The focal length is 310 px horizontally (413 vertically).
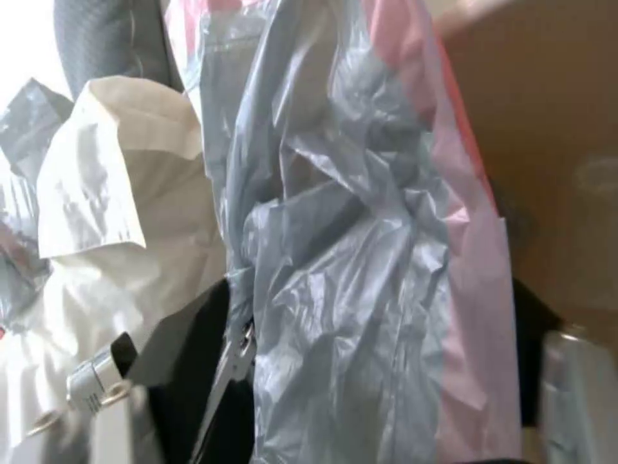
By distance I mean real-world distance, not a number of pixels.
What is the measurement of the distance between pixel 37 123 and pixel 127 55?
20.3cm

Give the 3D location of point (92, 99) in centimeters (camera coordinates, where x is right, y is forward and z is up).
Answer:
(-24.4, 34.9, 11.5)

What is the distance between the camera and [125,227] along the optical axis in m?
0.385

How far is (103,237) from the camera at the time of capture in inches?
15.56

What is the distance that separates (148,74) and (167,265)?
319 millimetres

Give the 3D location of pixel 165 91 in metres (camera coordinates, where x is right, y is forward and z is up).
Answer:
(-0.202, 0.434, 0.150)

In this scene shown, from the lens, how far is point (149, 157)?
0.390m

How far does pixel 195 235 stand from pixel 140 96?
0.161m

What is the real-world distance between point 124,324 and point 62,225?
12.0cm

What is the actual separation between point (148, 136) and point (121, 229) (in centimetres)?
9.3

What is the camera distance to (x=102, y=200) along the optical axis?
37.7 centimetres

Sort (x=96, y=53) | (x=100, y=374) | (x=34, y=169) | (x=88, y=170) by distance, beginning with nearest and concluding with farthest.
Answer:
(x=100, y=374) < (x=88, y=170) < (x=34, y=169) < (x=96, y=53)

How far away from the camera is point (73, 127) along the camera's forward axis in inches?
13.82

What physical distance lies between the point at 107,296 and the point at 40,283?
98 millimetres

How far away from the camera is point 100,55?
0.557 meters

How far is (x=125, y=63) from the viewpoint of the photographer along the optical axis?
56.5 centimetres

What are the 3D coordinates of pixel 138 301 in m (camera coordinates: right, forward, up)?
(-0.236, 0.431, -0.068)

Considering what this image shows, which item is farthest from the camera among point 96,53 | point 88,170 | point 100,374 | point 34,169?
point 96,53

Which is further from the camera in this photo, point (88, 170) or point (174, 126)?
point (174, 126)

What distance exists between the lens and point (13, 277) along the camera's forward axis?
0.418 metres

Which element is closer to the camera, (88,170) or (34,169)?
(88,170)

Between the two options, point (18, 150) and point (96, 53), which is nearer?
point (18, 150)

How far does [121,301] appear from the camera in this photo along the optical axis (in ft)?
1.388
